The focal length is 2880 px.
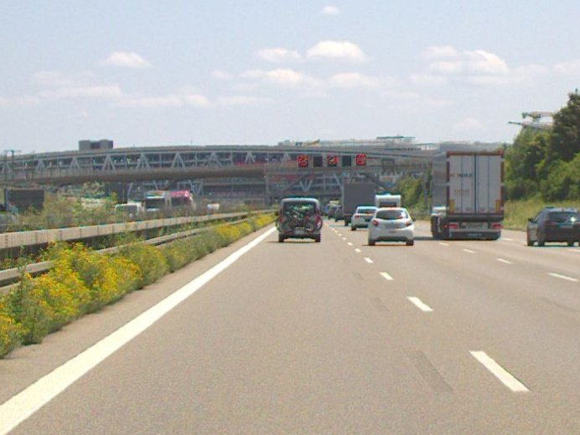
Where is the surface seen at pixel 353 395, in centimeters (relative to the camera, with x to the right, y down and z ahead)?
(49, 134, 2182)

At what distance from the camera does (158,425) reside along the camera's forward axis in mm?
18973

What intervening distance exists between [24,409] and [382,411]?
2521mm

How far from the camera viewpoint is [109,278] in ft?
129

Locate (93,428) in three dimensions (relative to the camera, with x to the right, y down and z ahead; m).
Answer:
(-1.27, 1.36, 18.66)

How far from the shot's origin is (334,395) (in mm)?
21816

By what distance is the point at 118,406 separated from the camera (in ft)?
67.6

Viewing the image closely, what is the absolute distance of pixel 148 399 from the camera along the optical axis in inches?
847

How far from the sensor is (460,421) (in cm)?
1944

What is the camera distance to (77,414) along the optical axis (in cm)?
1965

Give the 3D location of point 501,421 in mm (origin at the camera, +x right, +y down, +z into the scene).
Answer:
(1422, 1372, 19409)

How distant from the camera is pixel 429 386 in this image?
2293 cm

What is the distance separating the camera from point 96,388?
74.3 ft
